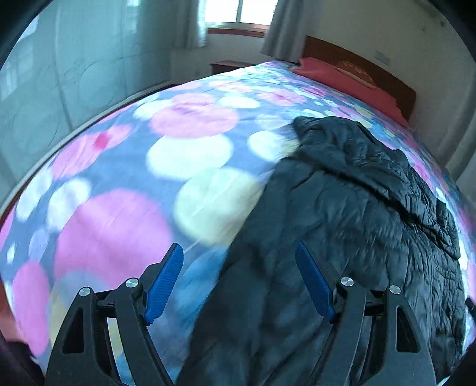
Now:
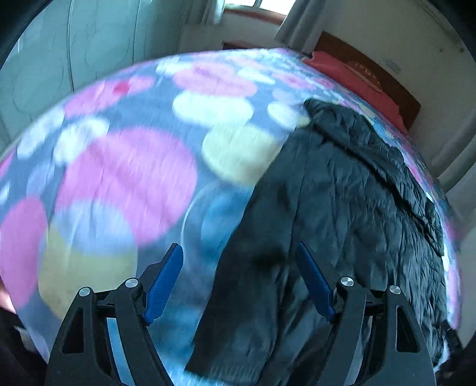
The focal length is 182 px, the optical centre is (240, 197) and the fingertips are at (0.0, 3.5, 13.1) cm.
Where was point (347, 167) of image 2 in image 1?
[341, 196]
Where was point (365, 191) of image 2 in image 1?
[364, 221]
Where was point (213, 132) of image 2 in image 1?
[187, 186]
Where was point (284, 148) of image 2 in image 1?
[265, 191]
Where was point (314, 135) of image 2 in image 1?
[301, 166]
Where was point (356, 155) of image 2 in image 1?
[351, 178]
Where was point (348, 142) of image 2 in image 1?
[342, 164]
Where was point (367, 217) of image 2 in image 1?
[365, 254]
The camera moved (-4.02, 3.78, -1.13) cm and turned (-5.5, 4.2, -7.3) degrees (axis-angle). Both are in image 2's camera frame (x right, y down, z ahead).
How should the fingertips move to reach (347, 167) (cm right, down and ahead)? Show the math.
Match in image 1: (341, 196)
Lens distortion: too large to triangulate
Depth ≈ 22.6 cm
Right of the camera ≈ 15.3 cm
Down from the camera ≈ -4.4 cm
From the fingertips = (right, down, depth) - fingertips = (15.3, -4.4, 22.6) - (0.0, 3.5, 13.1) = (15.3, -7.9, 9.5) cm
Is that point where the fingertips would close? no
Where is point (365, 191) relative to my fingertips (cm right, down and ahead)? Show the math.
Match in image 1: (364, 221)
Lens distortion: too large to triangulate
Depth ≈ 21.2 cm
Right of the camera ≈ 17.5 cm
Down from the camera ≈ -0.9 cm
From the fingertips = (right, down, depth) - fingertips = (17.5, -0.9, 21.2) - (0.0, 3.5, 13.1) = (17.5, -4.4, 8.1) cm
Is that point where the fingertips would close? no
